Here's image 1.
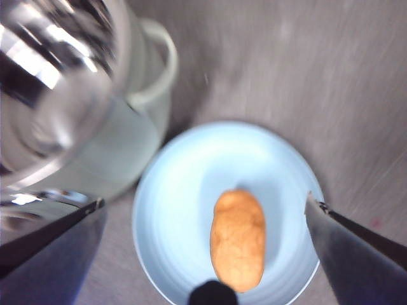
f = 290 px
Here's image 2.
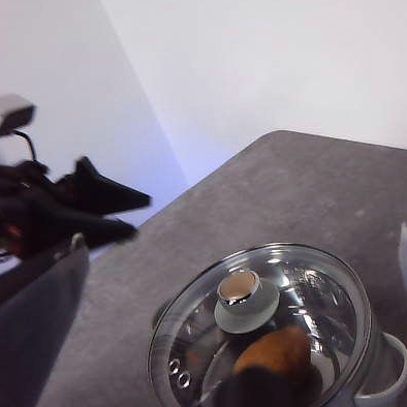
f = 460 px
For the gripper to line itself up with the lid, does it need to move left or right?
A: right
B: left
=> A
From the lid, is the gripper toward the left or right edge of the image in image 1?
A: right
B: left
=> A
